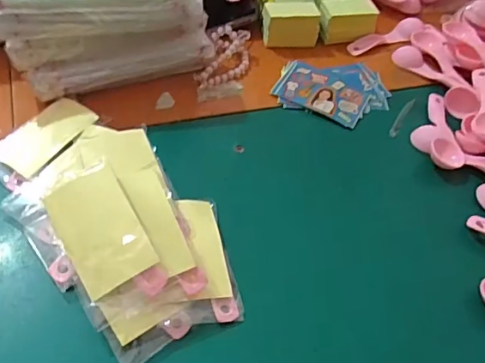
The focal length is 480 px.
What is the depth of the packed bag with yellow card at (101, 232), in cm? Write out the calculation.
Endpoints: (72, 178), (126, 281)
Real span ≈ 8.7 cm
Span in pixels = sqrt((126 - 72)^2 + (281 - 178)^2) = 116 px
Distance = focal length * real span / span in pixels = 480 * 8.7 / 116 = 36.0 cm
